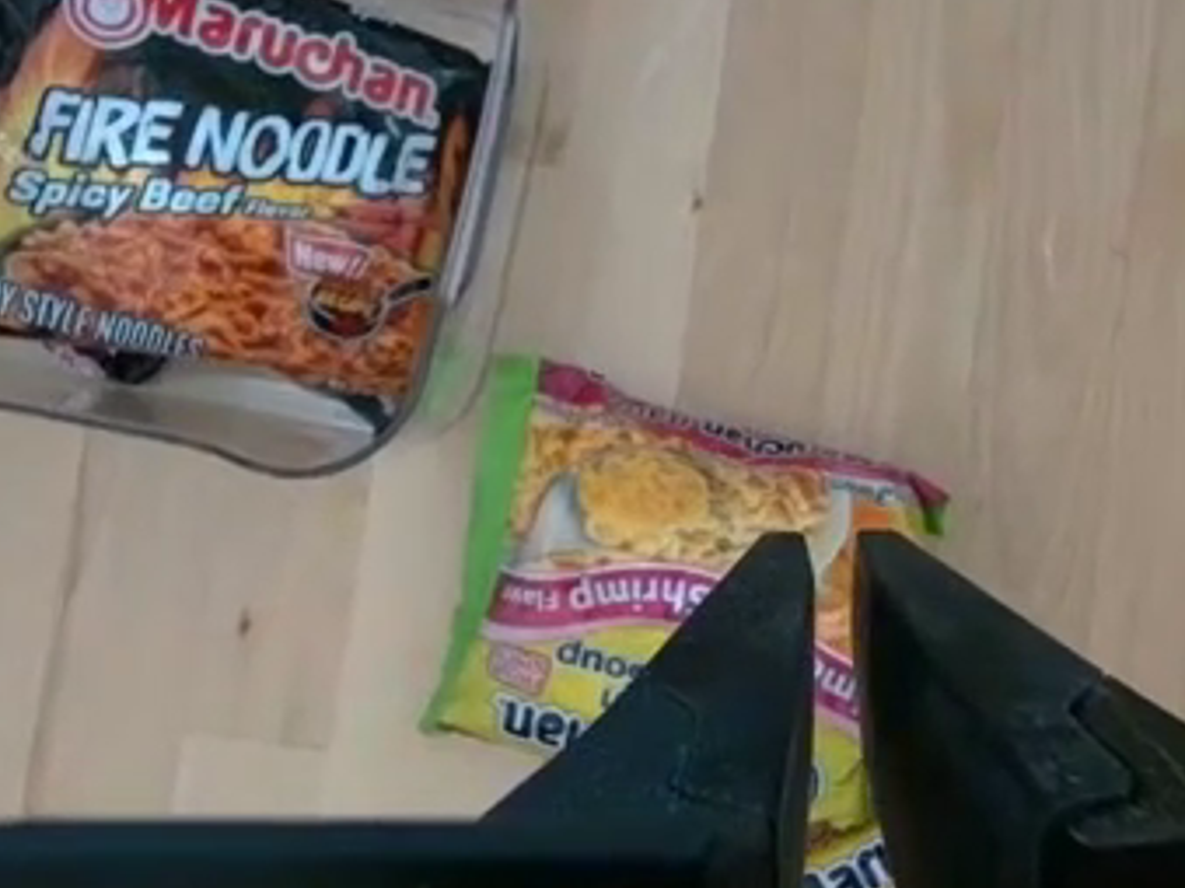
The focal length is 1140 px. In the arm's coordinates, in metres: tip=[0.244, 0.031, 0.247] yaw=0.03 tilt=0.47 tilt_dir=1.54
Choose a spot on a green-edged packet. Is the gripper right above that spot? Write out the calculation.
Green-edged packet: at (655, 554)
Where the gripper would land: (739, 547)
Error right in the picture ≈ -0.025 m
Error up in the picture ≈ -0.001 m
Picture right, in the arm's axes = (cos(yaw), sin(yaw)) = (cos(0.03), sin(0.03)) = (1.000, 0.030)
Picture up, in the arm's axes = (-sin(yaw), cos(yaw)) = (-0.030, 1.000)
Move = error right * picture right + error up * picture up = -0.025 * (1.000, 0.030) + (-0.001) * (-0.030, 1.000) = (-0.025, -0.002) m
New position = tip + move = (0.244, 0.031) + (-0.025, -0.002) = (0.219, 0.029) m
Length of the move = sqrt((-0.025)^2 + (-0.002)^2) = 0.025 m
Lined up (within 0.02 m)? 0.025 >= 0.02, so no
